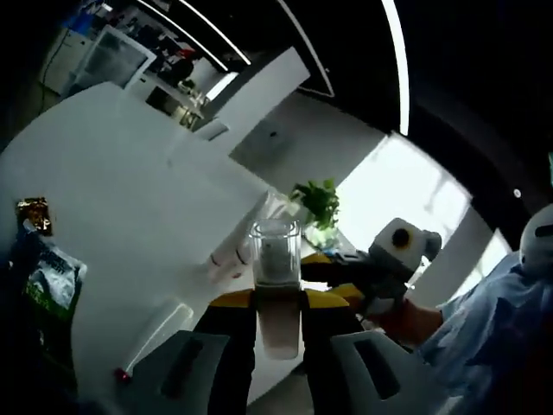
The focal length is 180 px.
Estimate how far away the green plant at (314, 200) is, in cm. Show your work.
Physical span ≈ 33.7 cm
Edge pixels: (310, 180), (320, 229)
Span in the image = √((320 - 310)² + (229 - 180)²) = 50 px
Distance = focal length · physical span / span in the image = 180 · 33.7 / 50 = 121.3 cm
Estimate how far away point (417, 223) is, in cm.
195.8
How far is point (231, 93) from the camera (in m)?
2.424
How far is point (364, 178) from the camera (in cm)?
249.1
